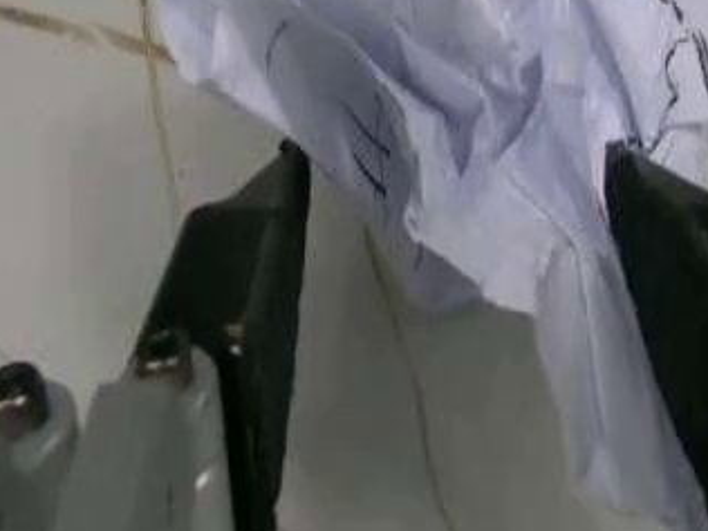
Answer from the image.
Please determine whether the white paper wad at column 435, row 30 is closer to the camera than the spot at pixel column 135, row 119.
Yes.
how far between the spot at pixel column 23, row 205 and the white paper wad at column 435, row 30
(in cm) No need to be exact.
approx 8 cm
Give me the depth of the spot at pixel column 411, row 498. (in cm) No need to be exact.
Maybe 13 cm.
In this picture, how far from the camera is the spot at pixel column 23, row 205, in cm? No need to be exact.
Its depth is about 14 cm.
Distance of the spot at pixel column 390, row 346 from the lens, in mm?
I'd estimate 141 mm.
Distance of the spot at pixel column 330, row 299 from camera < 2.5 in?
No.
